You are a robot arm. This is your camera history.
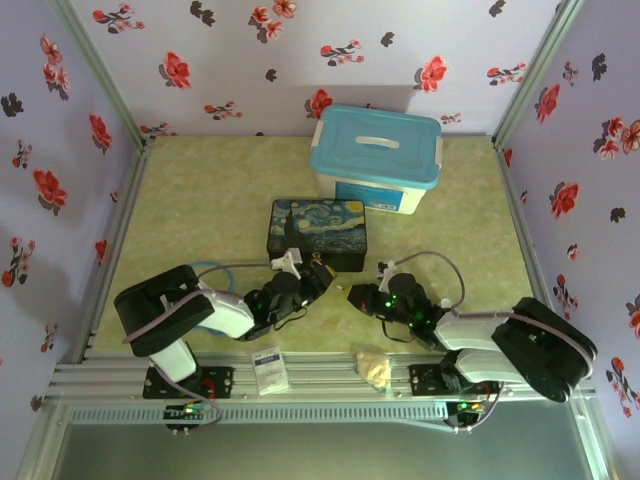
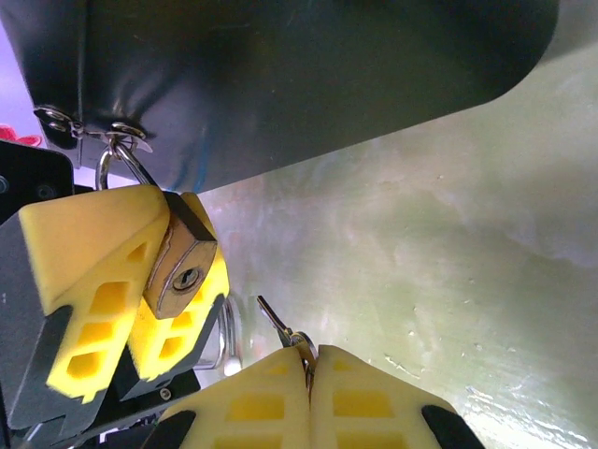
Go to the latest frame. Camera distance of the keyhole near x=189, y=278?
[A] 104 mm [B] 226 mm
A
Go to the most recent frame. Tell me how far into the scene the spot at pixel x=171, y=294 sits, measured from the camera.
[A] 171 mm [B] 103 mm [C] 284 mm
B
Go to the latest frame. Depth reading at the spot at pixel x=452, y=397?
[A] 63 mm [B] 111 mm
B
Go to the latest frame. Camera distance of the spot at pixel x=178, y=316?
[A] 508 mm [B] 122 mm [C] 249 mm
B
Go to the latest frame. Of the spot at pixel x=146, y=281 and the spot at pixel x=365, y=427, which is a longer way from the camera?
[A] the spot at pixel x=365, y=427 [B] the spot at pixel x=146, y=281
B
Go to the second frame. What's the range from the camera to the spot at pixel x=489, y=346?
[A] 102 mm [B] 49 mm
A
